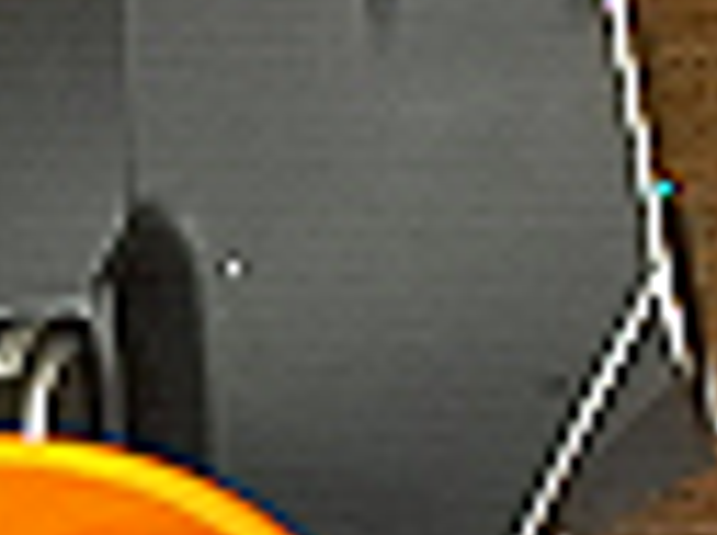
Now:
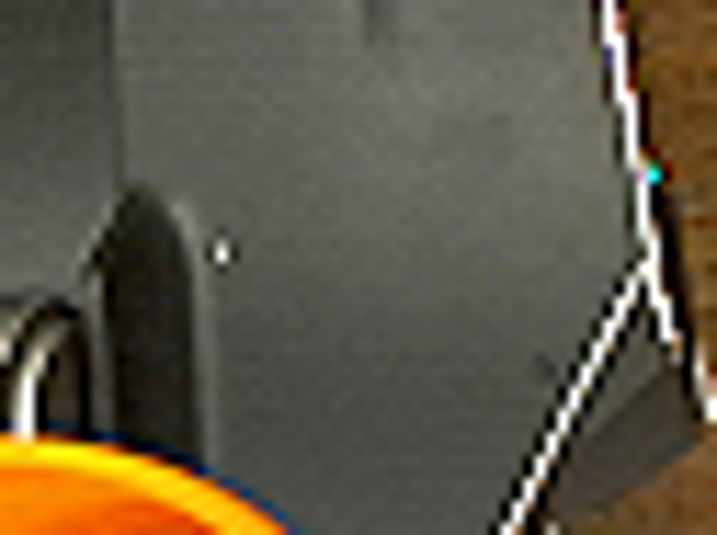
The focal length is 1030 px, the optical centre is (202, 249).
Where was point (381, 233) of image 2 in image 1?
[392, 246]
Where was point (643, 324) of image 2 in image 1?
[654, 337]
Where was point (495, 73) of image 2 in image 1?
[505, 87]
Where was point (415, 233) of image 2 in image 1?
[426, 246]
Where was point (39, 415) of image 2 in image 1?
[50, 425]
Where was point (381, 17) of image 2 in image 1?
[391, 30]
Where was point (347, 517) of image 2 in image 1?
[358, 531]
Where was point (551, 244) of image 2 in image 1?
[563, 258]
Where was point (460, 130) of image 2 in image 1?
[471, 144]
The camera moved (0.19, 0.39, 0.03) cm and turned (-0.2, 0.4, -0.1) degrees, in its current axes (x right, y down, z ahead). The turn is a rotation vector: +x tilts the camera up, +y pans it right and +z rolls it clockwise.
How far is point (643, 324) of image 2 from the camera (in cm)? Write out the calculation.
Match in image 1: (654, 337)
Lens distortion: small
Corrected for the turn = (654, 337) rotated by (0.2, -0.4, 0.1) degrees = (645, 334)
Shift in y = 334 - 324 = 10 px
Pixels from centre = 334 - 249 = 85 px
Depth = (focal length * move down - pixels from centre * move ahead) / shift = (1030 * 0.39 - 85 * 0.03) / 10 = (401.7 - 2.55) / 10 = 399.15 / 10 = 39.9 cm
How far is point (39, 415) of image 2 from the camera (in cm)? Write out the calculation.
Match in image 1: (50, 425)
Lens distortion: small
Corrected for the turn = (50, 425) rotated by (0.2, -0.4, 0.1) degrees = (42, 421)
Shift in y = 421 - 415 = 6 px, too small to triangulate
Depth ~ 39.6 cm
